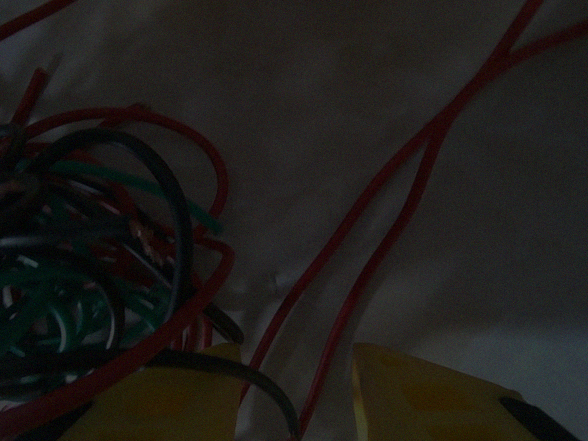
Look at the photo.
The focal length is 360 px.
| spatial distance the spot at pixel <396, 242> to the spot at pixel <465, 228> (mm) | 18 |
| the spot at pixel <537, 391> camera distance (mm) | 92 |
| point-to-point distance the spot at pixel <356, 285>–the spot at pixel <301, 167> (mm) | 36 |
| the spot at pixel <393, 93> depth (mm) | 95 |
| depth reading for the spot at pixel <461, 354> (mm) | 96 |
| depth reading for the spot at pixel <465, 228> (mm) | 93 |
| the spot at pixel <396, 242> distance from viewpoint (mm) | 98 |
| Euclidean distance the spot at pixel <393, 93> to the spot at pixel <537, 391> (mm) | 86 |
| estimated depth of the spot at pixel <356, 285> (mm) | 99 |
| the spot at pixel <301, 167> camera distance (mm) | 102 |
